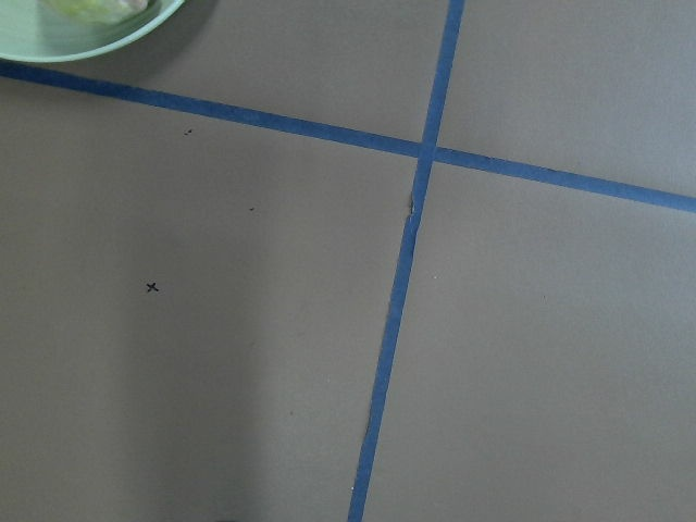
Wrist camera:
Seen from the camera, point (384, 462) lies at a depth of 358 mm.
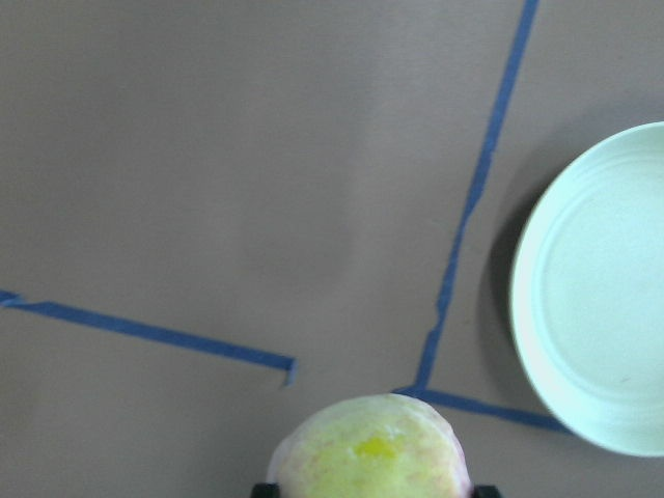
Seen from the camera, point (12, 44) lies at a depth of 300 mm.
